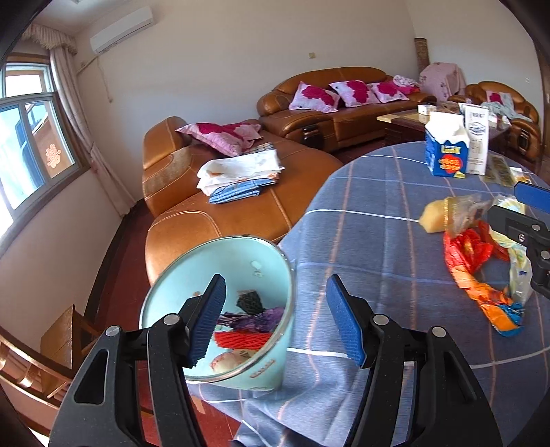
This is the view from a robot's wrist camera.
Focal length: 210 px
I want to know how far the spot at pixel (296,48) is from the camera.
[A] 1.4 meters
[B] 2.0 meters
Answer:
B
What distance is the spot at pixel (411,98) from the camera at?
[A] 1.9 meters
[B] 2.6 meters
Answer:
A
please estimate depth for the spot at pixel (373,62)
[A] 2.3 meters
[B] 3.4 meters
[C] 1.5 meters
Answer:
A
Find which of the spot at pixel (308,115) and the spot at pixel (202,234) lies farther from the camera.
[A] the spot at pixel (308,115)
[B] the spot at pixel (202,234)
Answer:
A
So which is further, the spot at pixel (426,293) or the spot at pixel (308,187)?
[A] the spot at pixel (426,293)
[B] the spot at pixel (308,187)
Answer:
B
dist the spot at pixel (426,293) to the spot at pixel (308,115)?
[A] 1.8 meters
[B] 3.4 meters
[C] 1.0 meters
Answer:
A
